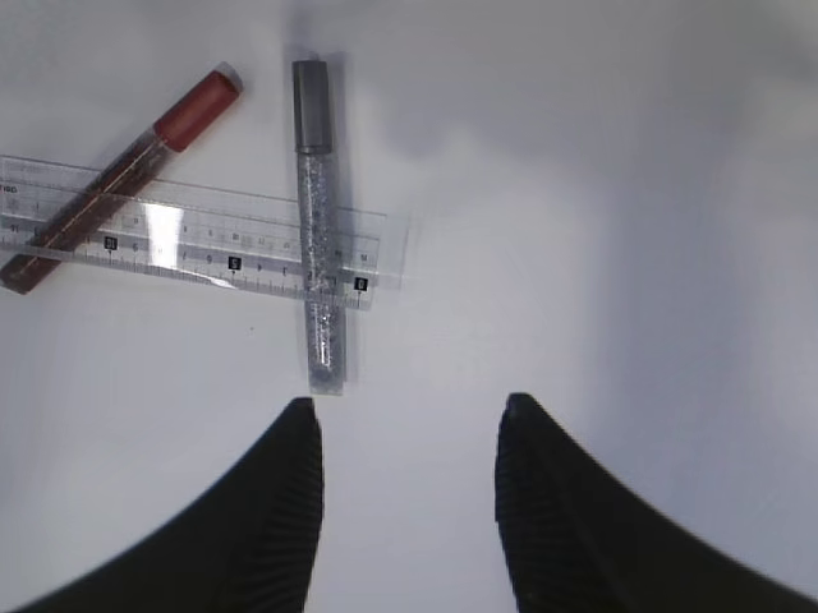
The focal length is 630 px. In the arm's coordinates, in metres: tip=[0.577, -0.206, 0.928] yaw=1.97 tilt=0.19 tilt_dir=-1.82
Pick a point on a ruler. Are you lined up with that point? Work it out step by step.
Ruler: at (193, 240)
Spot straight below the gripper: (450, 246)
Offset right in the picture ≈ -0.098 m
Offset up in the picture ≈ 0.001 m
Picture right, in the arm's axes = (cos(yaw), sin(yaw)) = (cos(1.97), sin(1.97)) = (-0.389, 0.921)
Picture up, in the arm's axes = (-sin(yaw), cos(yaw)) = (-0.921, -0.389)
Move = offset right * picture right + offset up * picture up = -0.098 * (-0.389, 0.921) + 0.001 * (-0.921, -0.389) = (0.037, -0.091) m
Target = tip + move = (0.577, -0.206) + (0.037, -0.091) = (0.614, -0.297) m
Distance to move = sqrt(0.037^2 + (-0.091)^2) = 0.098 m
Lined up (within 0.02 m)? 0.098 >= 0.02, so no
